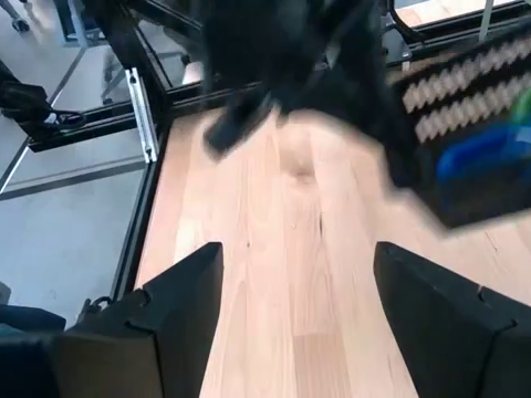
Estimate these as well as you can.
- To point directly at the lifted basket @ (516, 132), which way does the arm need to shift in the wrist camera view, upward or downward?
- Up.
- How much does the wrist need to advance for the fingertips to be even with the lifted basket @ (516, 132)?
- 10.1 centimetres.
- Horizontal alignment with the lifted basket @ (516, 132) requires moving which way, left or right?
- Right.
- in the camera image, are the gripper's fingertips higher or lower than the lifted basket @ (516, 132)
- Lower.
